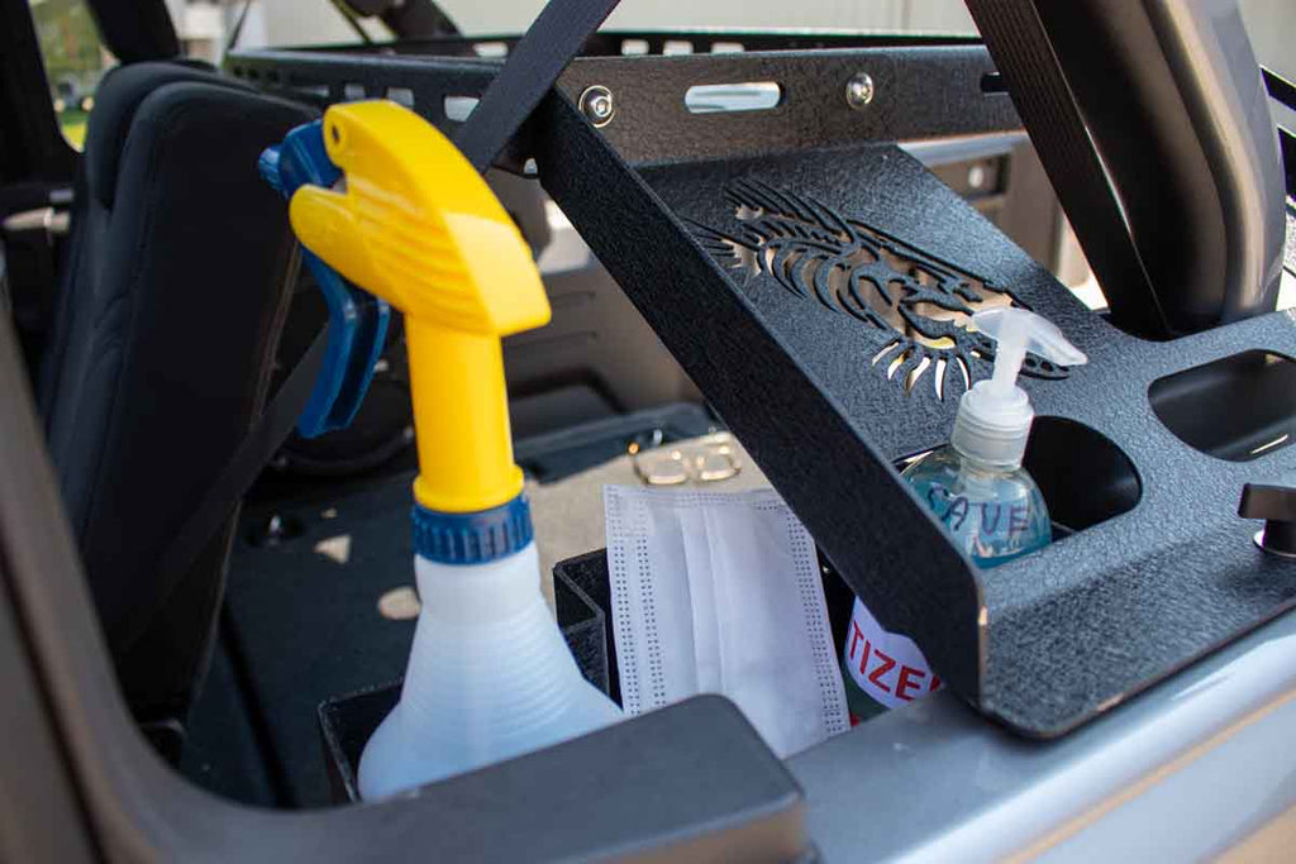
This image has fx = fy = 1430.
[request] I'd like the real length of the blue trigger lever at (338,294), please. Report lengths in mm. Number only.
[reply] 98
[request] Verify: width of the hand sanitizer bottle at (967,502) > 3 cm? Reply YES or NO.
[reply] YES
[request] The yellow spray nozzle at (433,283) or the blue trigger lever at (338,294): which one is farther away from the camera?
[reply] blue trigger lever
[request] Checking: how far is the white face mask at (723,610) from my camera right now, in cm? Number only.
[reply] 52.8
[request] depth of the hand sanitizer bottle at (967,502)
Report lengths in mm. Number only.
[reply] 535
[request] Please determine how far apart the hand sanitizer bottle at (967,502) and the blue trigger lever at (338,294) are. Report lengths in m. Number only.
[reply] 0.241
